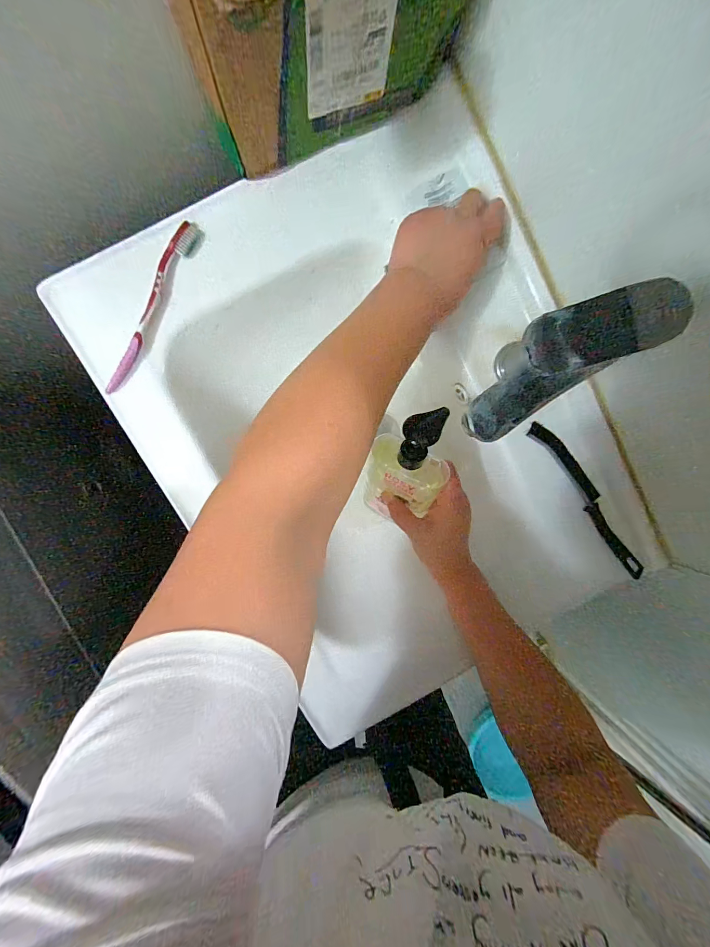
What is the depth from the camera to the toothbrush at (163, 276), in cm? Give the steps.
Edge pixels: (196, 222), (106, 391)
Physical size across the view ~ 19.3 cm
Size in the image = sqrt((196 - 106)**2 + (391 - 222)**2) = 191 px
Focal length ~ 330 px
Distance from the camera = focal length * physical size / size in the image = 330 * 19.3 / 191 = 33.3 cm
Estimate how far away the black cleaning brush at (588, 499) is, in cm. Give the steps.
Edge pixels: (532, 421), (642, 573)
Physical size across the view ~ 22.4 cm
Size in the image = sqrt((642 - 532)**2 + (573 - 421)**2) = 188 px
Distance from the camera = focal length * physical size / size in the image = 330 * 22.4 / 188 = 39.3 cm
